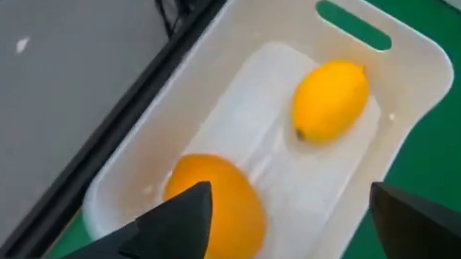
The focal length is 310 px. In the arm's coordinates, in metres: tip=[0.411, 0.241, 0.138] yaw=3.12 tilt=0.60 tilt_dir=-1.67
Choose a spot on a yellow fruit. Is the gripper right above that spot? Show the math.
Yellow fruit: at (332, 99)
Where the gripper would land: (269, 214)
Offset right in the picture ≈ 0.040 m
Offset up in the picture ≈ 0.076 m
Picture right, in the arm's axes = (cos(yaw), sin(yaw)) = (cos(3.12), sin(3.12)) = (-1.000, 0.022)
Picture up, in the arm's axes = (-sin(yaw), cos(yaw)) = (-0.022, -1.000)
Move = offset right × picture right + offset up × picture up = 0.040 × (-1.000, 0.022) + 0.076 × (-0.022, -1.000) = (-0.042, -0.075) m
Target = tip + move = (0.411, 0.241) + (-0.042, -0.075) = (0.369, 0.166) m
Length of the move = √((-0.042)² + (-0.075)²) = 0.086 m
Lined up (within 0.02 m)? 0.086 ≥ 0.02, so no
